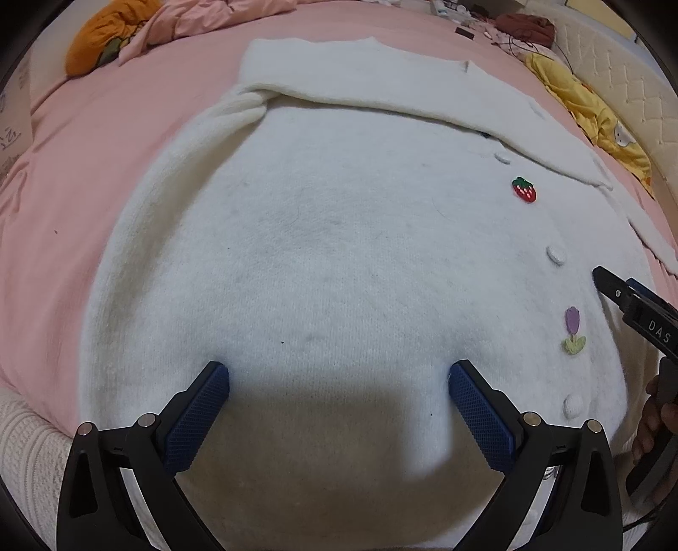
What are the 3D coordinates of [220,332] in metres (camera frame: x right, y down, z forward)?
(-0.048, 0.018, 0.097)

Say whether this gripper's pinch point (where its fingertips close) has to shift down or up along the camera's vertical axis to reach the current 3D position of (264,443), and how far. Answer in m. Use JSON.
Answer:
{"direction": "down", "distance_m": 0.025}

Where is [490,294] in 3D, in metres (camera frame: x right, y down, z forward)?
(0.072, 0.003, 0.110)

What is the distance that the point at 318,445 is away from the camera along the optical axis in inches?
3.40

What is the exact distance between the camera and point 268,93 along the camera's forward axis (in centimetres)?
14.8

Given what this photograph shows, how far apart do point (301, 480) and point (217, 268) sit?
0.095m

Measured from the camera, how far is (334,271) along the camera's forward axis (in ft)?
0.361

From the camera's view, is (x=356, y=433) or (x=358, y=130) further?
(x=358, y=130)

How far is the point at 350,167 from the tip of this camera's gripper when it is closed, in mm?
100

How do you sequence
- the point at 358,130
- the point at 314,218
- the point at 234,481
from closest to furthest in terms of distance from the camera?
the point at 234,481 → the point at 314,218 → the point at 358,130

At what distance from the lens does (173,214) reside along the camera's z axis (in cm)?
11.1

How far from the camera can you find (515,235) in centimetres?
12.4

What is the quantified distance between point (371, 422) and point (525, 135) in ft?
0.973

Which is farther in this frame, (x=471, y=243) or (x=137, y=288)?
(x=471, y=243)

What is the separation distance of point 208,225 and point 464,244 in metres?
0.126

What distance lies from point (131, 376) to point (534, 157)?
0.333 meters

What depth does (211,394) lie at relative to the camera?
79 mm

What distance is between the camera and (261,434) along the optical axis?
0.086m

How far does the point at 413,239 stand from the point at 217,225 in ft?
0.307

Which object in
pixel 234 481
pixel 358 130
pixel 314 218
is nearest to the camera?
pixel 234 481

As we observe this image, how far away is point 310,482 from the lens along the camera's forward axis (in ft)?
0.264

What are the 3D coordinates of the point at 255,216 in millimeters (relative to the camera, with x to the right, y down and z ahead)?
(-40, -34, 116)

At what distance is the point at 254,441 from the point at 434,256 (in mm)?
111

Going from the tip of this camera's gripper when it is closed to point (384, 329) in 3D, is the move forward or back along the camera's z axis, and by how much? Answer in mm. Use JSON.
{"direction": "back", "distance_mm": 27}

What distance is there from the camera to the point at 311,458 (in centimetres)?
8.4

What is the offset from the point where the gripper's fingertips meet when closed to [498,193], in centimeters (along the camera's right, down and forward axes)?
(10.2, -9.5, 0.6)
